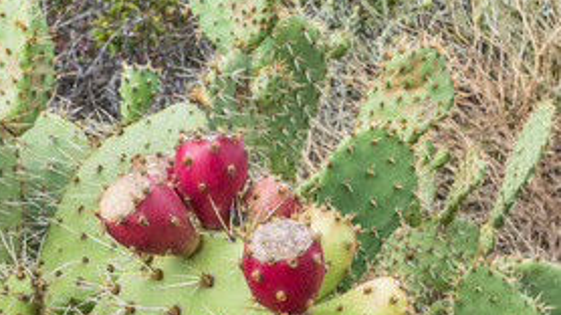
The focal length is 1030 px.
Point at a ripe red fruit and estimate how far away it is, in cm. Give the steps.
Position in the image: (148, 217)
Edges: (107, 188), (196, 249)
Span in the image = √((196 − 107)² + (249 − 188)²) = 108 px
Actual span ≈ 7.0 cm
Depth = focal length × actual span / span in the image = 1030 × 7.0 / 108 = 66.8 cm
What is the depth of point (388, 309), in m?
0.662
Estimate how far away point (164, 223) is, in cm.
67.5
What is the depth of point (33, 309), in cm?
81.3
